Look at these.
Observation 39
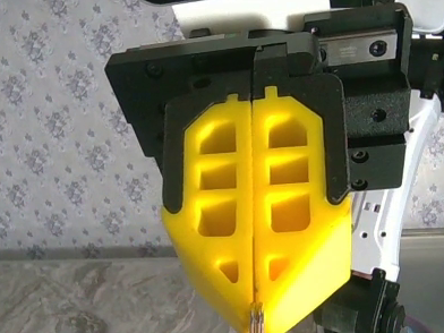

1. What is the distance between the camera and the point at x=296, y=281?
~0.104 m
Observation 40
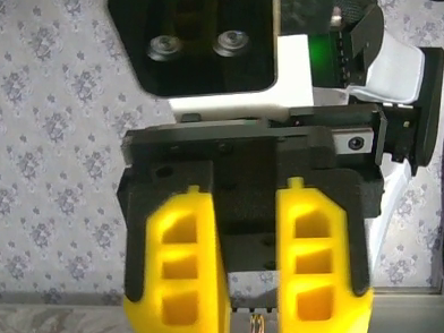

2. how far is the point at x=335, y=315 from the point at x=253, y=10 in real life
~0.081 m
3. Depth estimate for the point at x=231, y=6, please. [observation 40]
~0.110 m
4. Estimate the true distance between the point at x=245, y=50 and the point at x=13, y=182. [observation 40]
~0.758 m
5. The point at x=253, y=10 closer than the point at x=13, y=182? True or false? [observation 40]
True
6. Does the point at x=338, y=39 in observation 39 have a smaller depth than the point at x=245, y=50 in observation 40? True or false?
False
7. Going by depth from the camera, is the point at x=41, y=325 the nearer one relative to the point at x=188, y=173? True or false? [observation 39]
False
